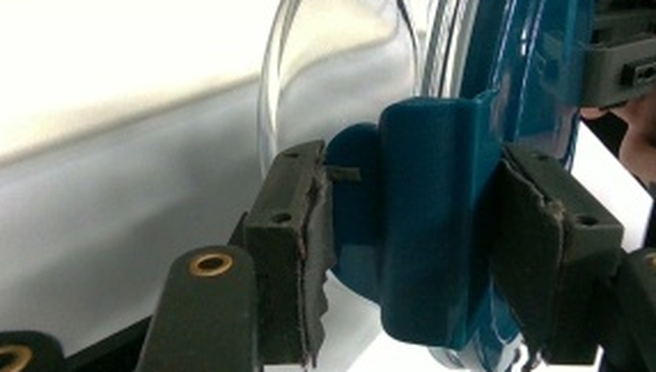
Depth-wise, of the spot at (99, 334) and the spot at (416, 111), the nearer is the spot at (416, 111).
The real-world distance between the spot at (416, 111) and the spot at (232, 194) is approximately 166 mm.
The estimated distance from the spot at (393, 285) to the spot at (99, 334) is 126 mm.
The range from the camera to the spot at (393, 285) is 102 mm.
